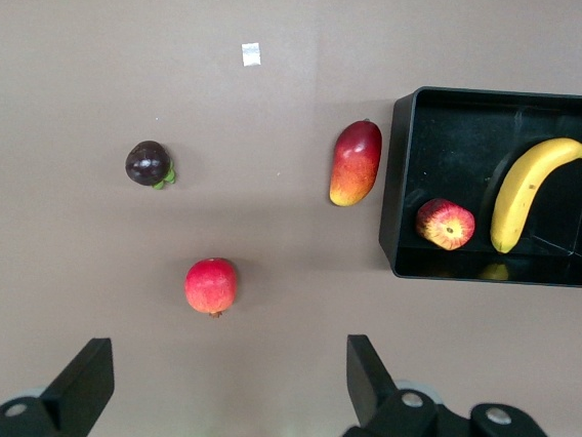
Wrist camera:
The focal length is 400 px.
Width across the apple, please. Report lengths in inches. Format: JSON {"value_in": 3.0}
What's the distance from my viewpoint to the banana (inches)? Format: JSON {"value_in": 21.4}
